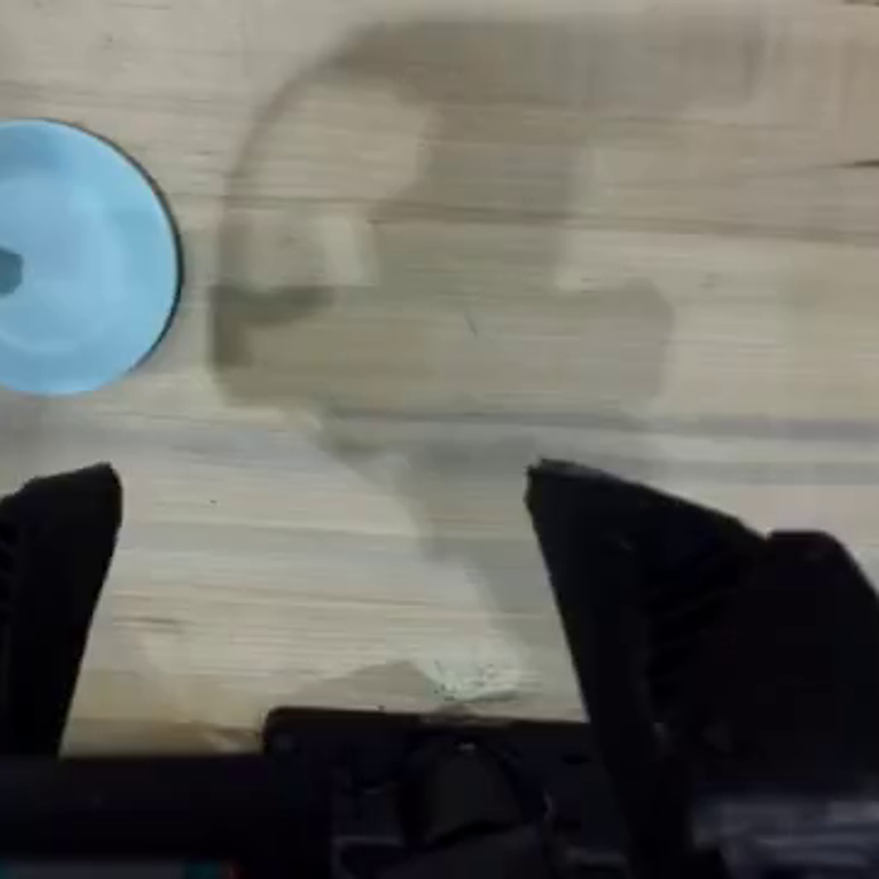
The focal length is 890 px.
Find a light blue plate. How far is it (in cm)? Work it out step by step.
Pixel: (40, 220)
Edge pixels: (0, 124), (92, 386)
Size in the image = √((92 - 0)² + (386 - 124)²) = 278 px
Physical size ≈ 11.3 cm
Distance = focal length × physical size / size in the image = 890 × 11.3 / 278 = 36.2 cm
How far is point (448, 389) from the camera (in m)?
0.396
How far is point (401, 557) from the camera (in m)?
0.422
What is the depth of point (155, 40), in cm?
35.5
